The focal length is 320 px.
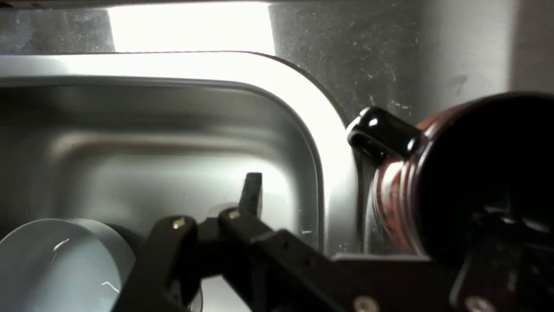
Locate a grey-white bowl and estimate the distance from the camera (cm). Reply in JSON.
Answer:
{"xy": [61, 264], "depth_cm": 41.0}

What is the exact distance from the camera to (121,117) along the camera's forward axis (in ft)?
1.302

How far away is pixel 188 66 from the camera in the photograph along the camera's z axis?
262mm

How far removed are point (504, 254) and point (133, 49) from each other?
29.2 cm

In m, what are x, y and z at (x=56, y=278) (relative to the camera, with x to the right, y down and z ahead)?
(-0.287, 0.157, 0.410)

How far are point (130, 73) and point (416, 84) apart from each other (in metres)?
0.231

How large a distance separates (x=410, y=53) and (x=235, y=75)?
5.30 inches

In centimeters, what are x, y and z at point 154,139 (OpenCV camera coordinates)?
(-15.9, -2.2, 40.5)

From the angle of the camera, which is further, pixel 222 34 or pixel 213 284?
pixel 213 284

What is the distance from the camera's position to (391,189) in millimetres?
158

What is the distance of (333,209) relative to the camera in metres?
0.228

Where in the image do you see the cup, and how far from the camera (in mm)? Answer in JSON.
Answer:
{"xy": [392, 186], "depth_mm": 159}

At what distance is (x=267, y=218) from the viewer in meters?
0.376

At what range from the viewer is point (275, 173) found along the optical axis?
1.226 feet

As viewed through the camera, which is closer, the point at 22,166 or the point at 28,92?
the point at 28,92

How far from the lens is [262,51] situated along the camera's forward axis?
255mm

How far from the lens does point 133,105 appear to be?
0.380 m

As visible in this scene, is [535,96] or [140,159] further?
[140,159]

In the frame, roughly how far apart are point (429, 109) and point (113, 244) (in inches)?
13.96
